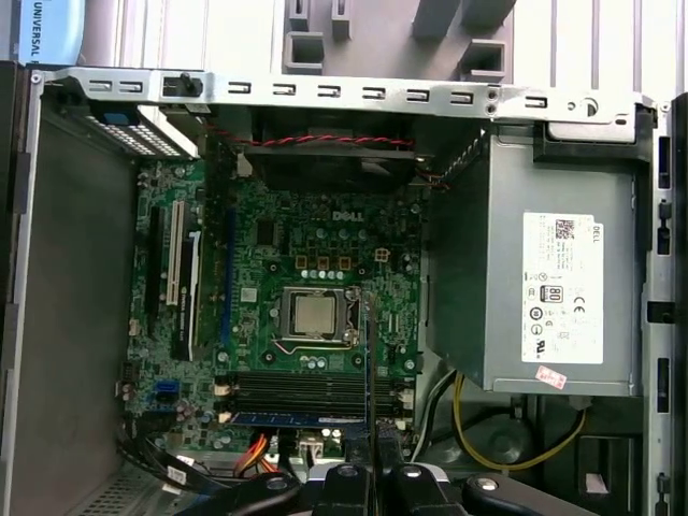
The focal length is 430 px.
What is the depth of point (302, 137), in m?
0.23
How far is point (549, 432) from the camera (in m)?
0.34
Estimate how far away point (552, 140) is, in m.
0.21
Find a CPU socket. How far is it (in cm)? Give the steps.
Pixel: (316, 316)
Endpoints: (280, 317), (359, 317)
Apparent size = 359 - 280 = 79 px
Physical size ~ 6.6 cm
Distance = focal length * physical size / apparent size = 430 * 6.6 / 79 = 35.9 cm
